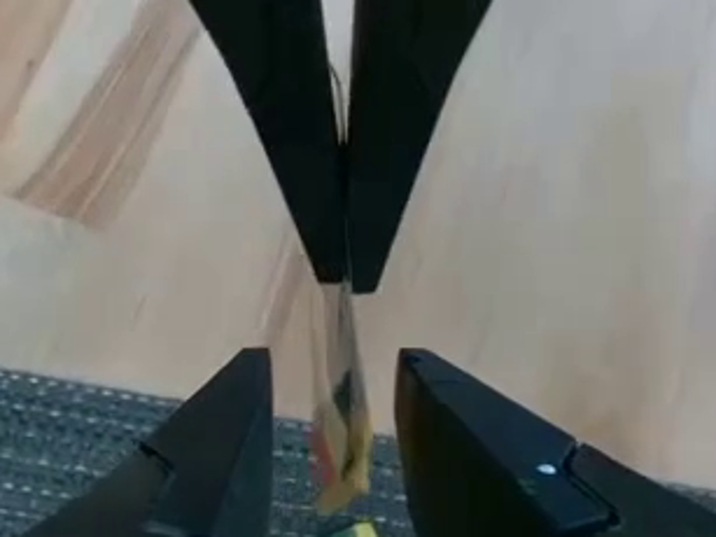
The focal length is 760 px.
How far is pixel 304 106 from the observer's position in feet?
0.334

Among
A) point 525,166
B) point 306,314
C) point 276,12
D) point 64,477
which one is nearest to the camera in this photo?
point 276,12

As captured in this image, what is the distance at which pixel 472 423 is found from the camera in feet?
0.271

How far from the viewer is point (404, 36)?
9.6cm

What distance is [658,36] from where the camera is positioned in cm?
27.6

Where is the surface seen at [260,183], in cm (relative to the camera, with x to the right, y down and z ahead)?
(-3.1, -2.7, 23.4)

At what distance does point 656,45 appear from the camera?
0.275 meters

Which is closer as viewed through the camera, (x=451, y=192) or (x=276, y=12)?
(x=276, y=12)

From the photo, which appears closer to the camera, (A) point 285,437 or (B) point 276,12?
(B) point 276,12

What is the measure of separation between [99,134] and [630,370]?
0.178m

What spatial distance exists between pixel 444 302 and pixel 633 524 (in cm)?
17.1

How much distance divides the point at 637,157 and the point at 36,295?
19.7 centimetres

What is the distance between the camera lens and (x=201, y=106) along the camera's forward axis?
23.7cm

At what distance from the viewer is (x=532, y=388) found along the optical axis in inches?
9.15

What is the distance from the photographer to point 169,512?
6.1 cm

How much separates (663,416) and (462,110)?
0.113 metres

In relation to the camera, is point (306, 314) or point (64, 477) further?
point (306, 314)

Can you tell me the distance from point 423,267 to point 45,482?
0.125 m

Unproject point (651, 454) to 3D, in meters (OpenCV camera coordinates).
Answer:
(0.085, 0.054, 0.234)

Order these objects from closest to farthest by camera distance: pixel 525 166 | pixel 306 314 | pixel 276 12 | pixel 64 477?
pixel 276 12
pixel 64 477
pixel 306 314
pixel 525 166

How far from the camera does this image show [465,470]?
82mm

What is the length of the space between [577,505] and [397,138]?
0.056 meters

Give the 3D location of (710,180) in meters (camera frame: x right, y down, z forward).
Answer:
(0.115, -0.029, 0.264)
